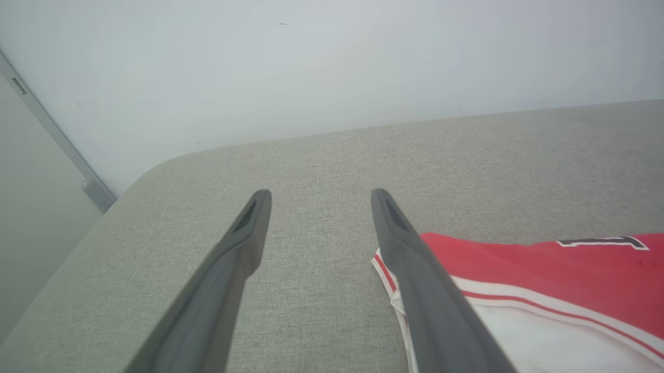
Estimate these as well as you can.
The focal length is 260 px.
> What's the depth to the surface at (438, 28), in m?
about 0.484 m
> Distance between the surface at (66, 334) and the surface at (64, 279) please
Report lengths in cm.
about 9.0 cm
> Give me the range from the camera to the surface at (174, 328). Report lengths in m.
about 0.055 m
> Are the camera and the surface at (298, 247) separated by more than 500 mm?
no
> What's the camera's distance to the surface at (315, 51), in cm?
about 50.9 cm
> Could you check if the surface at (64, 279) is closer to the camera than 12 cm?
no
